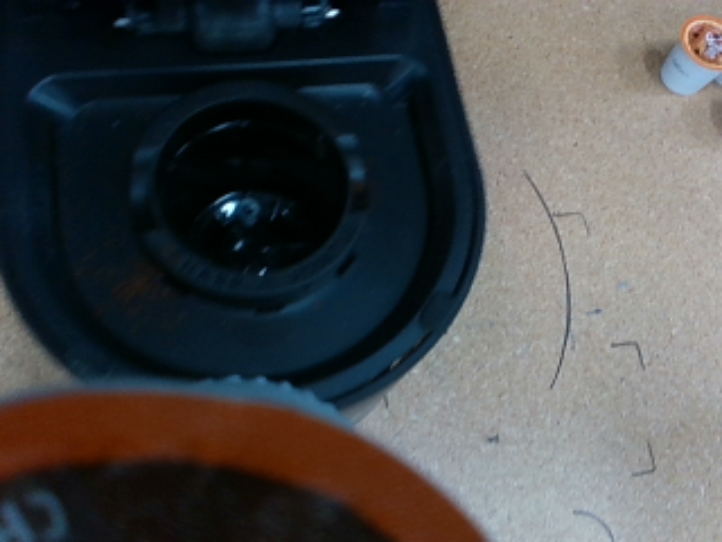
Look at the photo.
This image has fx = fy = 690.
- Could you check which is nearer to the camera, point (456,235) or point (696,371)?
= point (456,235)
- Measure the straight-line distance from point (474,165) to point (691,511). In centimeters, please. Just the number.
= 36
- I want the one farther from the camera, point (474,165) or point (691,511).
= point (691,511)
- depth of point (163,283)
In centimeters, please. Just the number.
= 17
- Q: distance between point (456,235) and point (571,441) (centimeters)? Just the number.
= 31
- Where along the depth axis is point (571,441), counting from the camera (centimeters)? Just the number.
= 44
